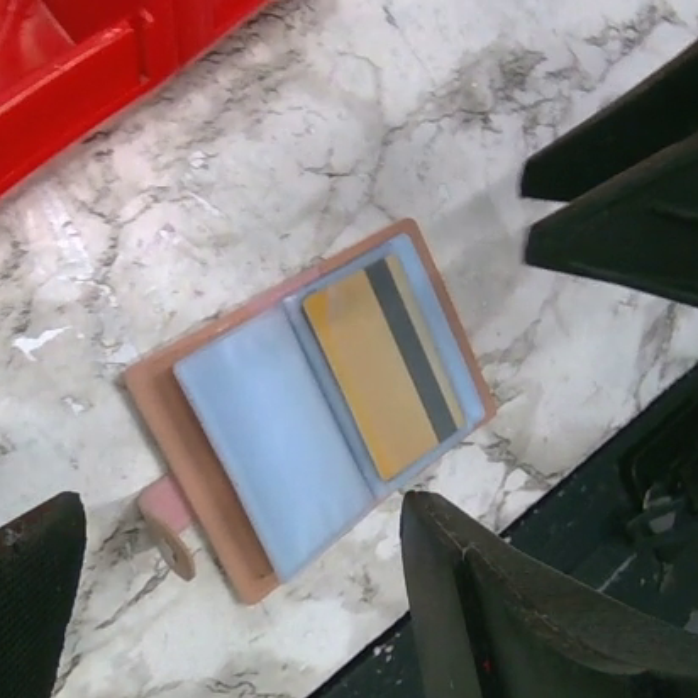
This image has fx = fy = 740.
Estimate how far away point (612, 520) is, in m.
0.413
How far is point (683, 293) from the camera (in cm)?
21.0
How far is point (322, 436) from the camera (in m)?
0.299
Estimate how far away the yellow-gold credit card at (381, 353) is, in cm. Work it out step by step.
Real span ≈ 8.4 cm
Edges: (347, 277), (426, 451)
Span in pixels = √((426 - 347)² + (451 - 277)²) = 191 px
Distance from the camera = focal length × real span / span in pixels = 740 × 8.4 / 191 = 32.5 cm
